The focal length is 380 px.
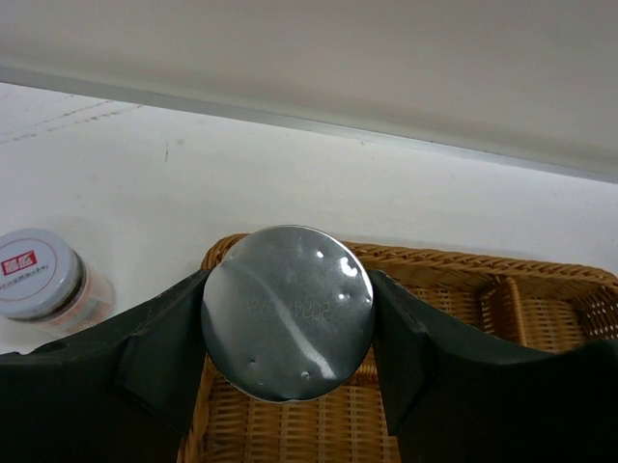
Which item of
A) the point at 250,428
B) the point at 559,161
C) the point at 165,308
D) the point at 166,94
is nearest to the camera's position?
the point at 165,308

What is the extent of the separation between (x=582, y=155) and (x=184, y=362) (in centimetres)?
58.3

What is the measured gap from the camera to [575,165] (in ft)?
1.646

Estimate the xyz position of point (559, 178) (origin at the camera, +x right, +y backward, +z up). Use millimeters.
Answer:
(331, -479, 75)

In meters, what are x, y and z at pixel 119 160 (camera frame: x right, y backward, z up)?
(-0.197, -0.404, 0.082)

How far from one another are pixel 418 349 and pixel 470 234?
381 millimetres

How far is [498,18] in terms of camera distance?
0.346m

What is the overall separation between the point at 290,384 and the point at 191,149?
0.363 metres

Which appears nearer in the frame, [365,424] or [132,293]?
[365,424]

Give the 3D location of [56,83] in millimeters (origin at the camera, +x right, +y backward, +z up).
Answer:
(-291, -441, 182)

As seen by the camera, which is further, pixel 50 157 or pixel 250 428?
pixel 50 157

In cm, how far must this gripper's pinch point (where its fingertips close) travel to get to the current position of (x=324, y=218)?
26.1

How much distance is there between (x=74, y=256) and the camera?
0.878 ft

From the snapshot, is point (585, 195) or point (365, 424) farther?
point (585, 195)

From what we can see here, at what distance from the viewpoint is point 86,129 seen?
0.415 m

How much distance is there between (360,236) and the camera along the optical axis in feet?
1.321

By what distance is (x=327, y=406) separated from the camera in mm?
319

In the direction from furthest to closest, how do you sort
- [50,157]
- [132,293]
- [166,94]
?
[166,94]
[50,157]
[132,293]

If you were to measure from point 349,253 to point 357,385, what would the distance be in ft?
0.784

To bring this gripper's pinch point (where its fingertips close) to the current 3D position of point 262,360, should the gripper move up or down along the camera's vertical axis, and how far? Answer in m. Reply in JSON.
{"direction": "down", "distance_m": 0.020}

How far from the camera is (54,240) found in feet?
0.856

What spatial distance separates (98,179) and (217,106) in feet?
0.538

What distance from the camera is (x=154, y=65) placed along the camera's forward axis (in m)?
0.431

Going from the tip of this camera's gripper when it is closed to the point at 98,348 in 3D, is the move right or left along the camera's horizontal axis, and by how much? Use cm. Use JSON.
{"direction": "left", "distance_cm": 3.4}

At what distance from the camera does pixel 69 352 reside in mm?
69

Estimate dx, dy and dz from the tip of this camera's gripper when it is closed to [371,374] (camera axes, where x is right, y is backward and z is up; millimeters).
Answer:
(61, -154, -95)

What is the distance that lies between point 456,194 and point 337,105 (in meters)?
0.179
